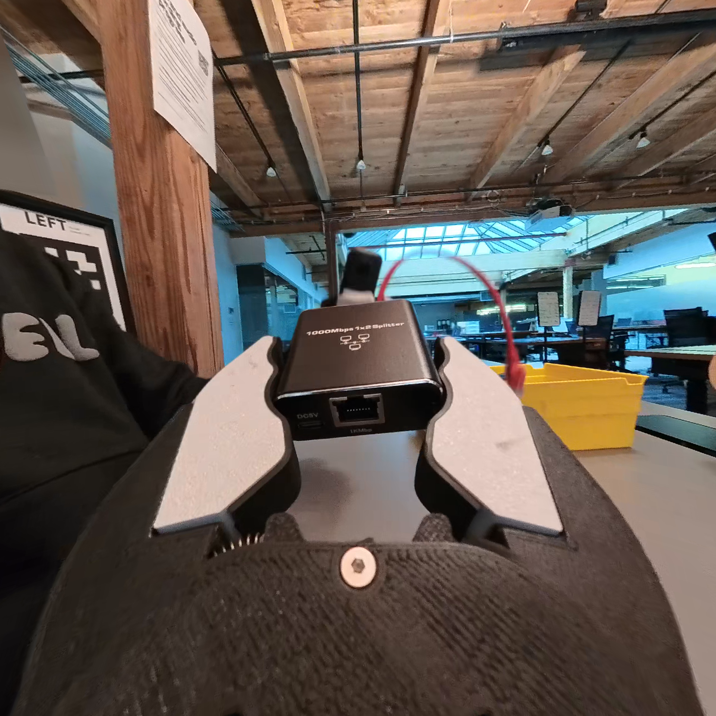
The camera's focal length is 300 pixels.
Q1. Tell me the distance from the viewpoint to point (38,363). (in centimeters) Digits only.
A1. 26.0

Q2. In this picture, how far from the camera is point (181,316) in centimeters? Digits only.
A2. 80.9

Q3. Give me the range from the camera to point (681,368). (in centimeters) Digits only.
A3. 174.9

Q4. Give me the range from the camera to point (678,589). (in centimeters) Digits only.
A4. 19.7

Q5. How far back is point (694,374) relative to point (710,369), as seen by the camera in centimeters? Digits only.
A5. 133.6

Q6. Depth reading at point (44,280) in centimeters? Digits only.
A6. 30.6

